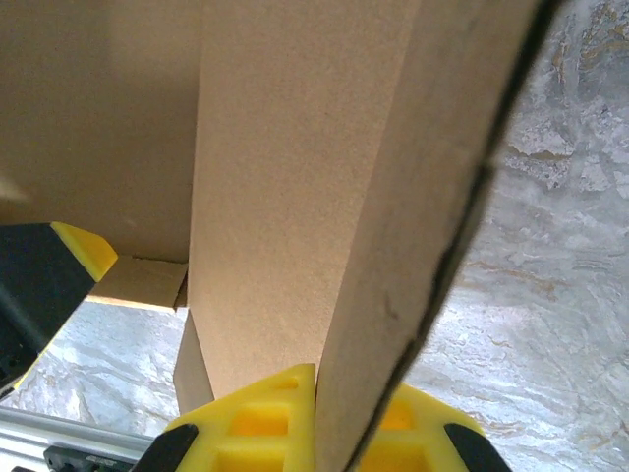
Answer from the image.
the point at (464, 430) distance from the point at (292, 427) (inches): 1.1
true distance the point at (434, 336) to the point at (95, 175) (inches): 10.8
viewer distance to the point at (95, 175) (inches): 11.2
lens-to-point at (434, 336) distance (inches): 10.6
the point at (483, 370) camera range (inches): 10.4
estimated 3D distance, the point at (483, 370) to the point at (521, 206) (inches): 4.6
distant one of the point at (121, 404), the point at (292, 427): point at (121, 404)
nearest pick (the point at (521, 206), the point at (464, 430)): point at (464, 430)
